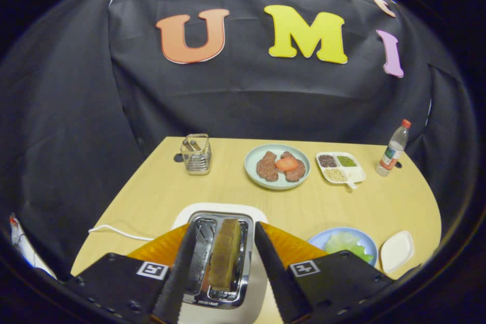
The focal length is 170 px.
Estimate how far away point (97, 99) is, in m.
0.559
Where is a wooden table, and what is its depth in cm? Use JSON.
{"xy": [151, 194], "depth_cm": 42.2}
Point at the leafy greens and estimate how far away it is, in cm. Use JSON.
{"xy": [349, 244], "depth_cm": 22.4}
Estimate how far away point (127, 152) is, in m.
0.796
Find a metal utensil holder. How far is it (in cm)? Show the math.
Location: (197, 154)
Edges: (182, 155), (211, 153)
Span in the image = √((211 - 182)² + (155 - 153)²) = 29 px
True span ≈ 8.2 cm
Distance from the camera = focal length × true span / span in the image = 170 × 8.2 / 29 = 48.1 cm
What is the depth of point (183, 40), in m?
0.547
